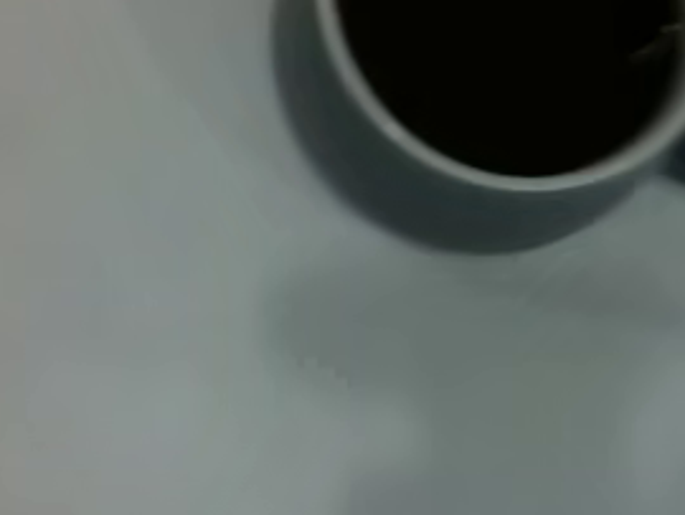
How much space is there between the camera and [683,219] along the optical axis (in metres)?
0.387

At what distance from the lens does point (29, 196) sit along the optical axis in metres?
0.372

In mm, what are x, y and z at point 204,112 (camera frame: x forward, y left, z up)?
(379, 33, 34)

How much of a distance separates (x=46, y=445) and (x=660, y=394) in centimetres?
14.9

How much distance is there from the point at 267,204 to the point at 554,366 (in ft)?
0.264

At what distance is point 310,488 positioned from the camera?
0.371 metres

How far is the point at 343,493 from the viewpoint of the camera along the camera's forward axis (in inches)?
14.62

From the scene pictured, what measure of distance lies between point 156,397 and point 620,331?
0.377ft

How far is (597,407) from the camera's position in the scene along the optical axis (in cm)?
37.9

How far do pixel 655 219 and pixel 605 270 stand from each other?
19 mm

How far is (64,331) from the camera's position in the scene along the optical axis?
0.370 metres

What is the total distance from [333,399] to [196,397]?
32mm

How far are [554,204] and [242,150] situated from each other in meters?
0.095

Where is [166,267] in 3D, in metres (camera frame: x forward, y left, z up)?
(0.374, 0.042, -0.003)

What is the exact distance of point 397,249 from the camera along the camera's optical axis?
1.244 feet

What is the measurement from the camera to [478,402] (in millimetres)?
377

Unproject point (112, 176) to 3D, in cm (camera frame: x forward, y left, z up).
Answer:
(37.5, 5.4, 1.9)

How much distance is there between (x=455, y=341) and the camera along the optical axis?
378 millimetres
